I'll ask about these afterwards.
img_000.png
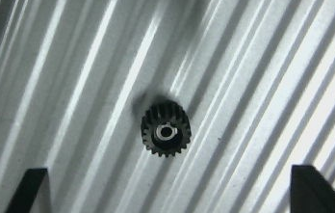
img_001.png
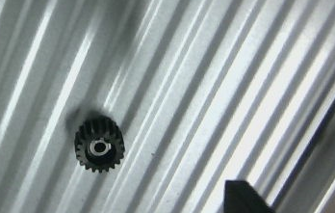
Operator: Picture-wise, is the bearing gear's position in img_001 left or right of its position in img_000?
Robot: Left.
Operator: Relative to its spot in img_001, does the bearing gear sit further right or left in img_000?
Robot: Right.
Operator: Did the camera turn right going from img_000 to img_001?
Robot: Yes.
